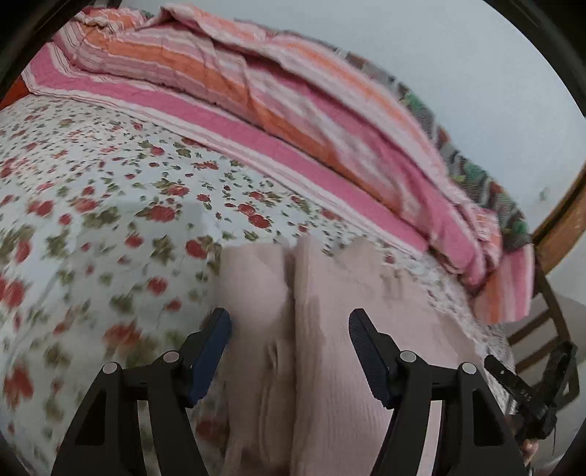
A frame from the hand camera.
Q: Ranking pixel (123,346) and pixel (298,154) by distance from the camera, which comes out farther?
a. pixel (123,346)
b. pixel (298,154)
A: b
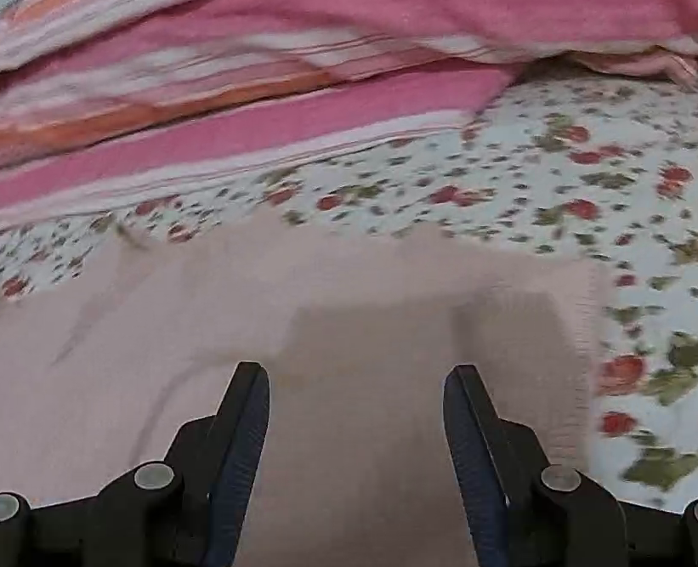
Q: Ranking pixel (53,213) and pixel (218,434) by distance from the camera, which comes out farther?
a. pixel (218,434)
b. pixel (53,213)
A: b
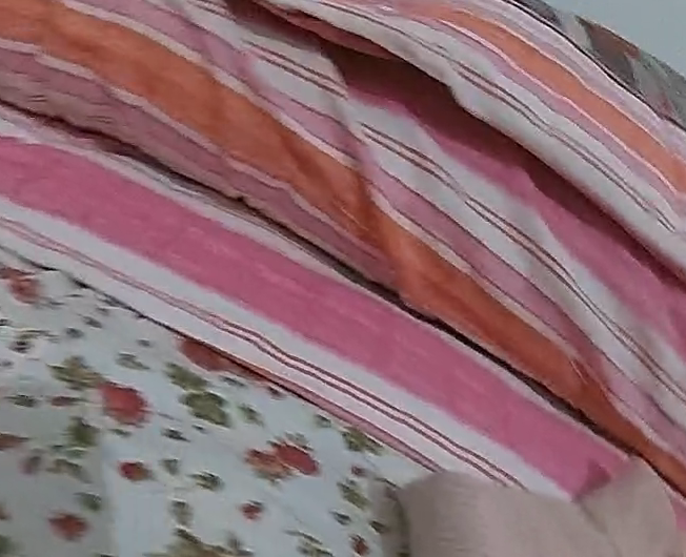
Q: Ranking pixel (111,482) and pixel (124,94) by distance from the camera, which comes out farther?
a. pixel (111,482)
b. pixel (124,94)
A: b
